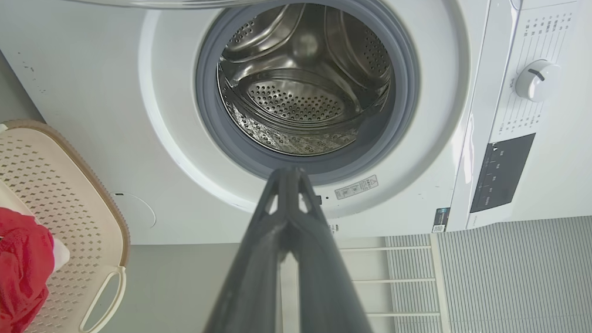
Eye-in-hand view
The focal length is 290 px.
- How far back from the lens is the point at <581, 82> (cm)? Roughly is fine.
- 43 centimeters
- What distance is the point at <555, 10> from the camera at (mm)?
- 358 millimeters
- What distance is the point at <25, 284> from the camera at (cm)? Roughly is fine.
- 38 centimeters
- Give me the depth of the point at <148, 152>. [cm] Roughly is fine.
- 52 centimeters
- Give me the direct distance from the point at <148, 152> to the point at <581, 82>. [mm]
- 724 millimeters
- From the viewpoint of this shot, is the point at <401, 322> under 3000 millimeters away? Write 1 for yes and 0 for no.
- 1
